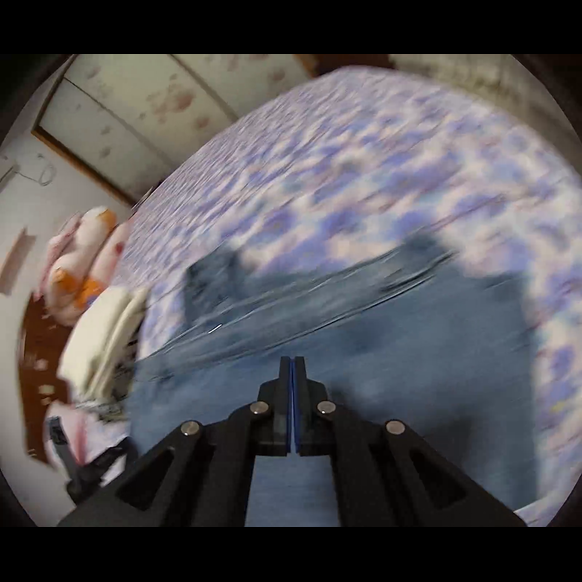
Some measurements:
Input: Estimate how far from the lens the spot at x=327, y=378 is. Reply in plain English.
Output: Along the camera's viewing axis, the spot at x=327, y=378 is 0.184 meters out.
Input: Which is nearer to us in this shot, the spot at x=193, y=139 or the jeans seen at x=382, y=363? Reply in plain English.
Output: From the camera's viewpoint, the closer of the spot at x=193, y=139 and the jeans seen at x=382, y=363 is the jeans seen at x=382, y=363.
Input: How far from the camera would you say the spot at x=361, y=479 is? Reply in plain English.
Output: Looking through the camera, the spot at x=361, y=479 is about 0.044 meters away.
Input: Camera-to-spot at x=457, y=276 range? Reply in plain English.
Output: Relative to the camera, the spot at x=457, y=276 sits at a depth of 0.153 meters.
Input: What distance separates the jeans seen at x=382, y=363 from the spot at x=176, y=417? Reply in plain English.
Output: Taking depth into account, the jeans seen at x=382, y=363 and the spot at x=176, y=417 are 0.269 meters apart.
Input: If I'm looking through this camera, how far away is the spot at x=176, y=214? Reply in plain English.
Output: Relative to the camera, the spot at x=176, y=214 sits at a depth of 0.581 meters.
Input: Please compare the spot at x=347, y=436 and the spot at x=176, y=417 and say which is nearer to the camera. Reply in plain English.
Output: Of the spot at x=347, y=436 and the spot at x=176, y=417, the one in front from the camera's view is the spot at x=347, y=436.
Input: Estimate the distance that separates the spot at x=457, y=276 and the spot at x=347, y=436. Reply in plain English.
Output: The real-world distance between the spot at x=457, y=276 and the spot at x=347, y=436 is approximately 0.170 meters.
